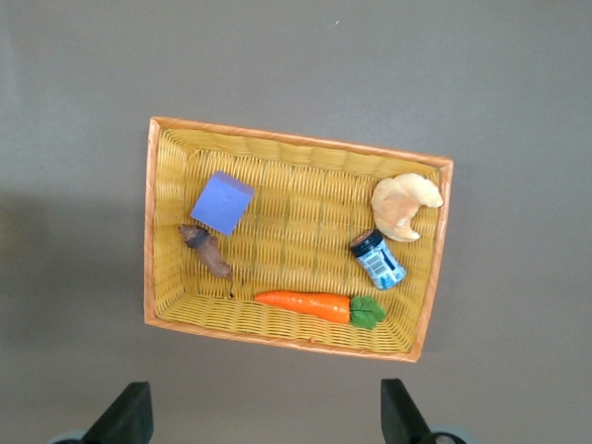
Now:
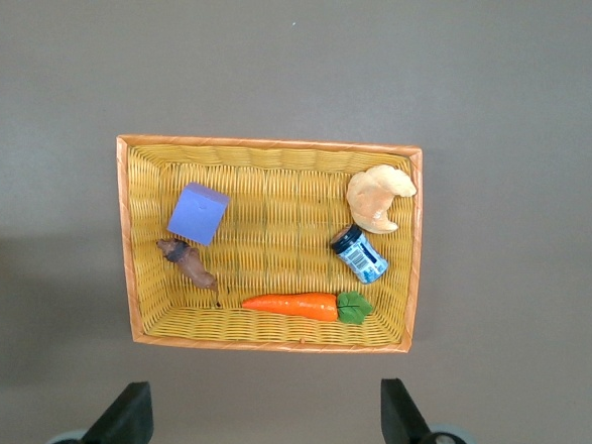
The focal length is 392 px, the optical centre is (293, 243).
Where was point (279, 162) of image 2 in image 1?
[308, 160]
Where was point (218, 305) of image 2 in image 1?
[231, 295]
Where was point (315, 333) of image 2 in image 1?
[325, 334]
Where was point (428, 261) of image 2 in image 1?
[444, 274]
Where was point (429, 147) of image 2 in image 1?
[459, 160]
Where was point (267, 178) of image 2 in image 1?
[294, 174]
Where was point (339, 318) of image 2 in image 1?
[350, 321]
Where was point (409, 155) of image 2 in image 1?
[440, 167]
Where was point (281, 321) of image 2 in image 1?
[293, 318]
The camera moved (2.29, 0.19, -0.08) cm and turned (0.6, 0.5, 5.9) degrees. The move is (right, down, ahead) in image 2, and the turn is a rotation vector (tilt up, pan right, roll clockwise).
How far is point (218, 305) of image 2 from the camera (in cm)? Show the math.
Same point in image 1: (231, 295)
Lens distortion: small
Corrected for the turn = (231, 295) rotated by (-0.6, -0.5, -5.9) degrees = (233, 306)
Parallax in x = 233 - 218 = 15 px
Pixels from centre = 233 - 293 = -60 px
Depth = (focal length * move right - pixels from centre * move ahead) / parallax = (392 * 2.29 - (-60) * (-0.08)) / 15 = (897.68 - 4.8) / 15 = 892.88 / 15 = 59.5 cm
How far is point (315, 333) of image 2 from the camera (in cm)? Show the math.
Same point in image 1: (325, 334)
Lens distortion: small
Corrected for the turn = (325, 334) rotated by (-0.6, -0.5, -5.9) degrees = (331, 335)
Parallax in x = 331 - 315 = 16 px
Pixels from centre = 331 - 293 = 38 px
Depth = (focal length * move right - pixels from centre * move ahead) / parallax = (392 * 2.29 - 38 * (-0.08)) / 16 = (897.68 - (-3.04)) / 16 = 900.72 / 16 = 56.3 cm
